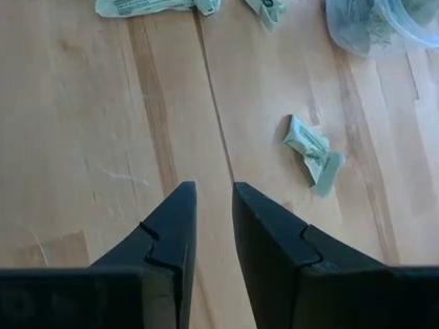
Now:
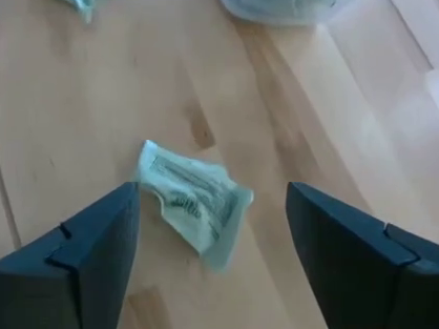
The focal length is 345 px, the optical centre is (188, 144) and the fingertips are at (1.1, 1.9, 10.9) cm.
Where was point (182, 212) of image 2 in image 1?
[313, 161]
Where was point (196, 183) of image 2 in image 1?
[317, 145]
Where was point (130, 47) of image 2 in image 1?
[283, 52]
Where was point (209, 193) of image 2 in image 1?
[322, 153]
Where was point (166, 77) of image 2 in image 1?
[299, 76]
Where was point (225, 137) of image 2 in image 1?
[324, 120]
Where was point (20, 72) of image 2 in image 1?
[228, 54]
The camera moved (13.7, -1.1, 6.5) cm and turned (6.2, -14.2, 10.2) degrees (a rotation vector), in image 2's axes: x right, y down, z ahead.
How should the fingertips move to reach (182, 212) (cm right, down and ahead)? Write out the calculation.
In image 1: (313, 161)
Lens distortion: small
Without the rotation = (313, 161) rotated by (-6.2, 14.2, -10.2) degrees = (428, 169)
Disparity in x = 428 - 182 = 246 px
Pixels from centre = 428 - 188 = 240 px
Depth = (focal length · move right - pixels from centre · move ahead) / disparity = (345 · 13.7 - 240 · 6.5) / 246 = (4726.5 - 1560) / 246 = 3166.5 / 246 = 12.9 cm
Right of the camera = (x - centre x) · depth / focal length = (182 - 188) · 12.9 / 345 = -0.2 cm
Down from the camera = (y - centre y) · depth / focal length = (212 - 144) · 12.9 / 345 = 2.5 cm
Offset = (right, down, depth) - fingertips = (-0.2, 2.5, 12.9) - (1.1, 1.9, 10.9) = (-1.3, 0.6, 2.0) cm
If I closed now, would that point be between the fingertips? no
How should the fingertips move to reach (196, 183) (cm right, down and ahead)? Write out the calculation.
In image 1: (317, 145)
Lens distortion: small
Without the rotation = (317, 145) rotated by (-6.2, 14.2, -10.2) degrees = (428, 151)
Disparity in x = 428 - 196 = 232 px
Pixels from centre = 428 - 188 = 240 px
Depth = (focal length · move right - pixels from centre · move ahead) / disparity = (345 · 13.7 - 240 · 6.5) / 232 = (4726.5 - 1560) / 232 = 3166.5 / 232 = 13.6 cm
Right of the camera = (x - centre x) · depth / focal length = (196 - 188) · 13.6 / 345 = 0.3 cm
Down from the camera = (y - centre y) · depth / focal length = (183 - 144) · 13.6 / 345 = 1.5 cm
Offset = (right, down, depth) - fingertips = (0.3, 1.5, 13.6) - (1.1, 1.9, 10.9) = (-0.8, -0.4, 2.7) cm
If I closed now, would that point be between the fingertips? no
